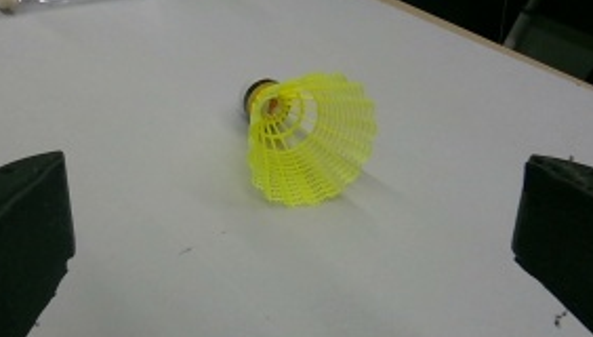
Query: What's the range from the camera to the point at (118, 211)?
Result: roughly 19 centimeters
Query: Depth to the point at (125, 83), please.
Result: roughly 26 centimeters
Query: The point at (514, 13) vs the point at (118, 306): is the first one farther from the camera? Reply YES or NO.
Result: YES
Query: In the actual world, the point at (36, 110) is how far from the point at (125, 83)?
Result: roughly 5 centimeters
